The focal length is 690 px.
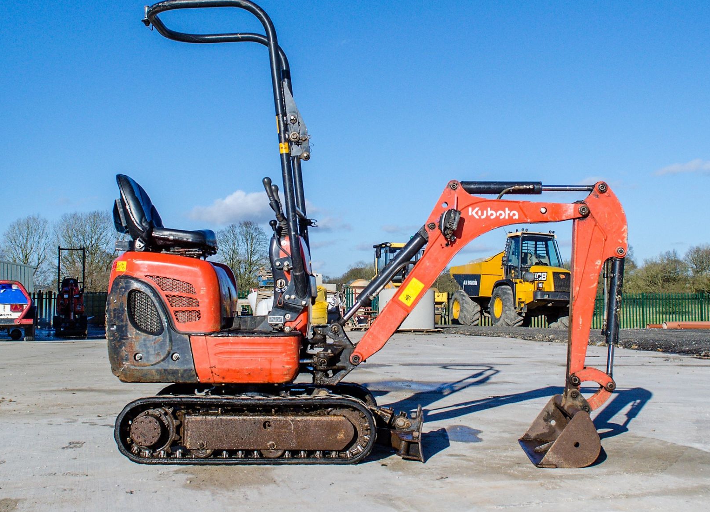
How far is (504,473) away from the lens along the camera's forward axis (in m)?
5.05

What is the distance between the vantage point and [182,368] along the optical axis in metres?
5.39

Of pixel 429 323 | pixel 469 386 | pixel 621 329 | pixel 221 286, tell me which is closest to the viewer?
pixel 221 286

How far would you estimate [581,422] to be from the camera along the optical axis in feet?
17.3

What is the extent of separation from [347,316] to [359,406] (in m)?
0.92

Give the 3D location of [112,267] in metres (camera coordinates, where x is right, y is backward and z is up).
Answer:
(-1.92, -5.40, -0.09)

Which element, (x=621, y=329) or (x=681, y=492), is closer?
(x=681, y=492)

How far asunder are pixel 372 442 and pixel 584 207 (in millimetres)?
2672

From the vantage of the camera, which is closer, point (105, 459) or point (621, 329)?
point (105, 459)

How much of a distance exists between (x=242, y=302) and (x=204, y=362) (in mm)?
21408

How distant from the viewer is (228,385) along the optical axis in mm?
6053

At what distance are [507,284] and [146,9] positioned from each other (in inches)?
800

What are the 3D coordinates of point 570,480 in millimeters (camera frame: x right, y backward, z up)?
(1541, -4916, -1603)

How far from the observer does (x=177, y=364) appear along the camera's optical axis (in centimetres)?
539

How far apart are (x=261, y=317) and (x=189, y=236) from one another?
919 millimetres

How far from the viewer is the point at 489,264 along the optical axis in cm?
2617

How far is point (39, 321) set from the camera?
2755 centimetres

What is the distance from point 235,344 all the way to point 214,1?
288 centimetres

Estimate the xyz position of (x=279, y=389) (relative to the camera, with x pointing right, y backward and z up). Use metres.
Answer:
(-0.63, -5.78, -1.13)

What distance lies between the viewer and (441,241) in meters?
5.85

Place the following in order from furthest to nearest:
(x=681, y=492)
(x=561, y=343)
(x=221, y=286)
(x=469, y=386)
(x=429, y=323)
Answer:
(x=429, y=323)
(x=561, y=343)
(x=469, y=386)
(x=221, y=286)
(x=681, y=492)

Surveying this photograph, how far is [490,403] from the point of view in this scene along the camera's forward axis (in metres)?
7.98
